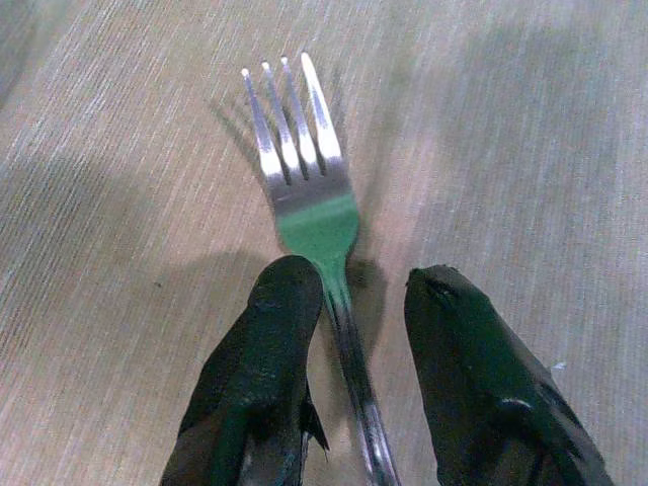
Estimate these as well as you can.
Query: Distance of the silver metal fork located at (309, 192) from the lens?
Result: 12.1 cm
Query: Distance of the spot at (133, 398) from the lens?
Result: 11.2 cm
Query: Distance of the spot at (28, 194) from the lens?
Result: 13.2 cm
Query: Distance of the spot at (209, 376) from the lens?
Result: 6.5 cm
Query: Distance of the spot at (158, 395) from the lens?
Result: 11.2 cm
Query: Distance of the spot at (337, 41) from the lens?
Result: 14.7 cm
